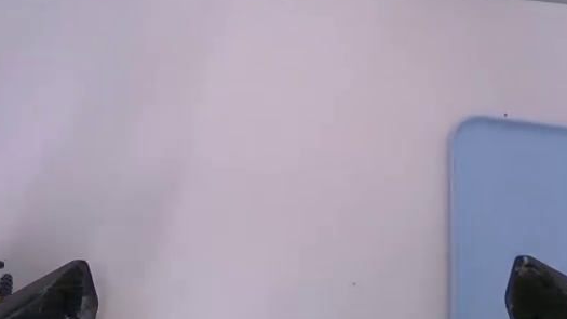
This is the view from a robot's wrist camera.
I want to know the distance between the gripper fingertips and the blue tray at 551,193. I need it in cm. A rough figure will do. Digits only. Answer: 39
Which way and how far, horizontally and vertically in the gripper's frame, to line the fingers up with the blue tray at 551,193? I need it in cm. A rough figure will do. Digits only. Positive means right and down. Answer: 24, 16
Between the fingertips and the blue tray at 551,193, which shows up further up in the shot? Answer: the blue tray at 551,193
